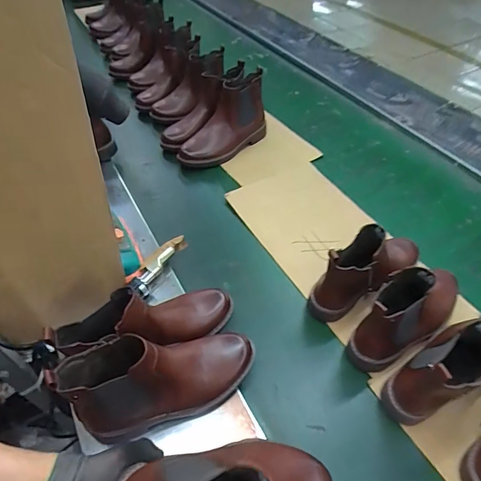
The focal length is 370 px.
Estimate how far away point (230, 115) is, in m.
0.919
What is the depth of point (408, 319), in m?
0.565
